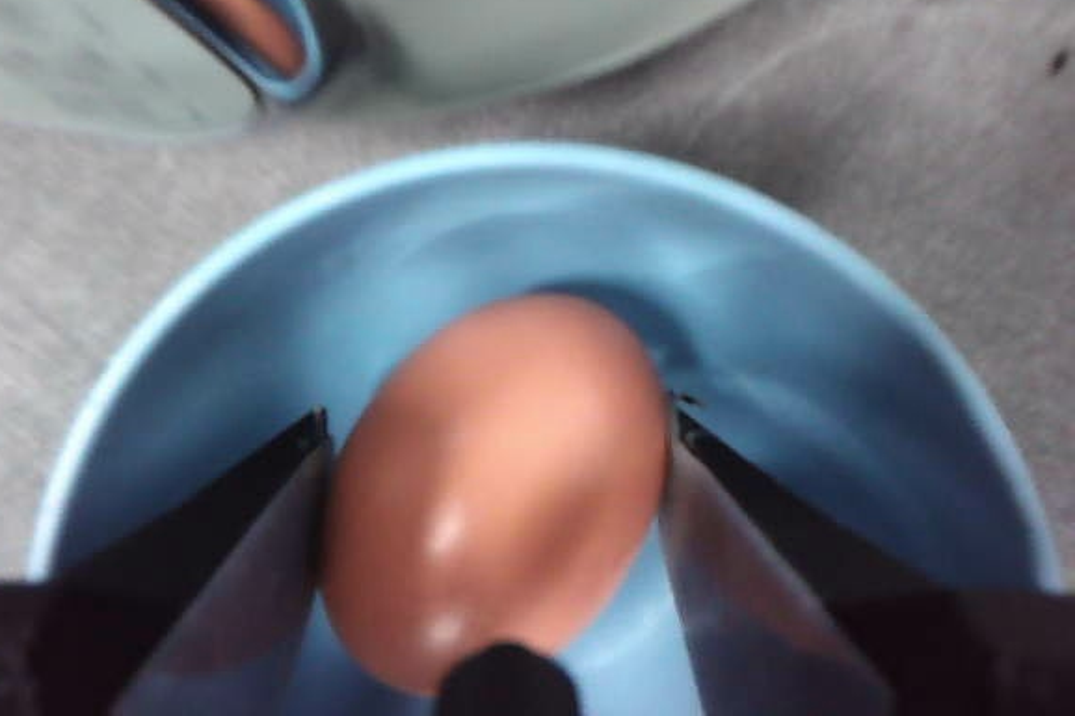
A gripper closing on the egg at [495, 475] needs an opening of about four centimetres.
